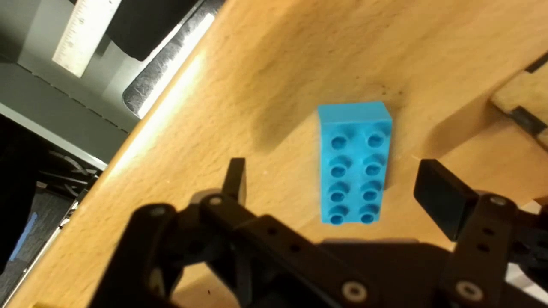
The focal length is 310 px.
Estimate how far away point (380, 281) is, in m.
0.08
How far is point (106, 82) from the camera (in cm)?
31.3
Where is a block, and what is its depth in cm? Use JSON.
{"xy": [355, 171], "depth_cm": 15.3}
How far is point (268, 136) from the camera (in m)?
0.17
